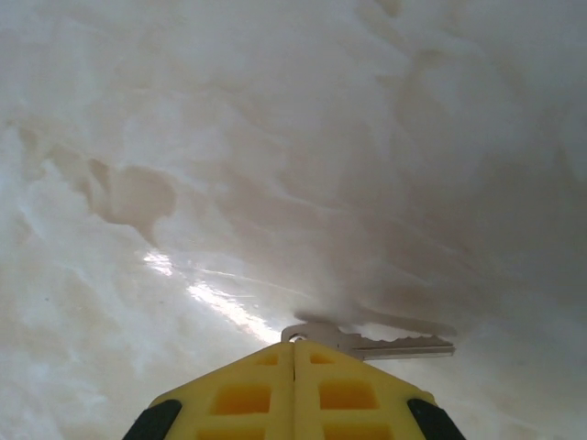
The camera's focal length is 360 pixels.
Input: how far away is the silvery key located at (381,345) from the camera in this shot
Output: About 0.12 m.
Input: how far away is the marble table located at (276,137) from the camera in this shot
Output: About 0.12 m.
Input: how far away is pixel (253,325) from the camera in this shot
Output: About 0.13 m.
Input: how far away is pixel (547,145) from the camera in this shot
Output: About 0.10 m.
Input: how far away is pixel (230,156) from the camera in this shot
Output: About 0.12 m.
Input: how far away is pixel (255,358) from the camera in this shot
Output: About 0.08 m.
